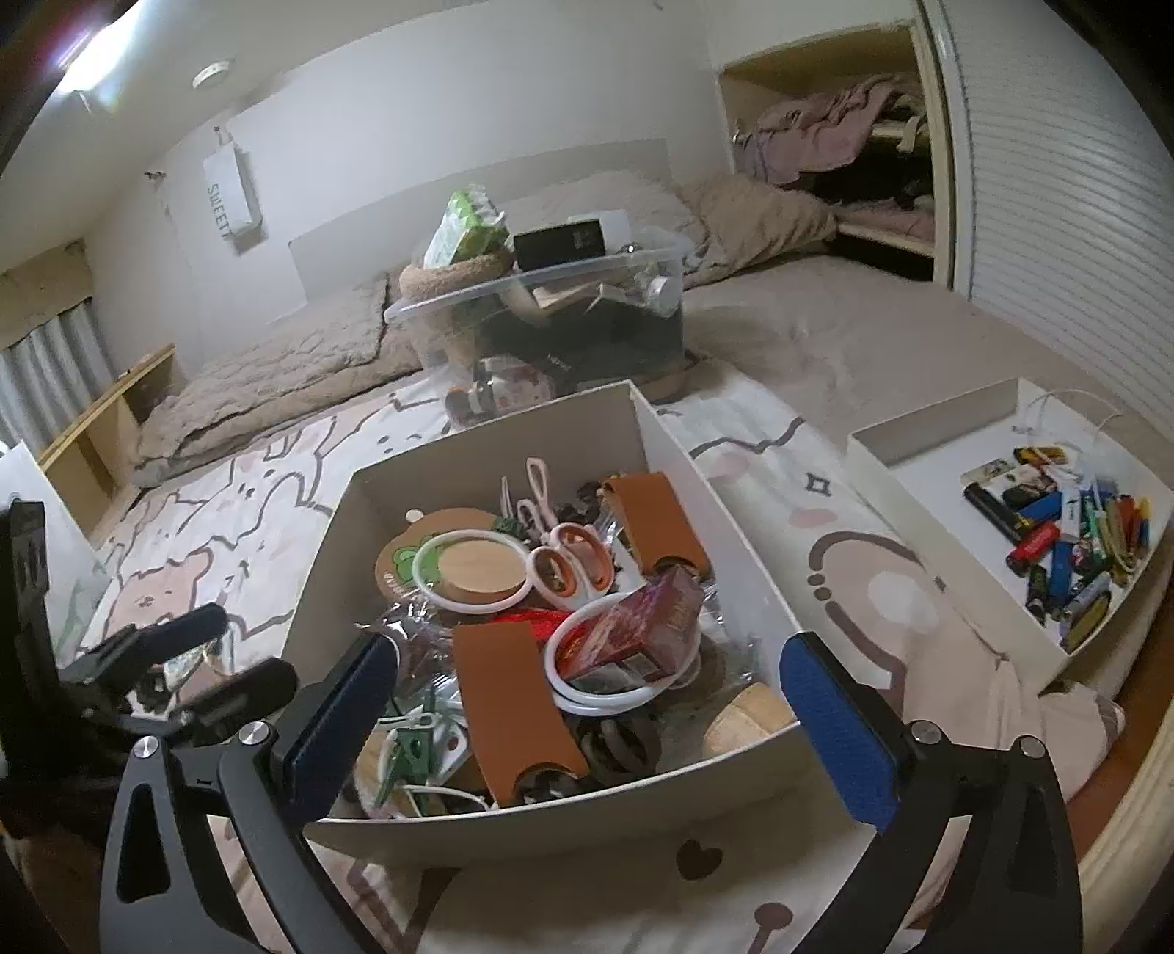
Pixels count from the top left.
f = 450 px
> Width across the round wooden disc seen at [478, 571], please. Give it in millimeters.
59 mm
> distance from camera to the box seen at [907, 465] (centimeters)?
36.2 cm
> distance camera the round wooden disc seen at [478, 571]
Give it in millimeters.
297 mm
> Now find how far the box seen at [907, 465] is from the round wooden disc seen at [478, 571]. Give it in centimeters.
39.7 cm
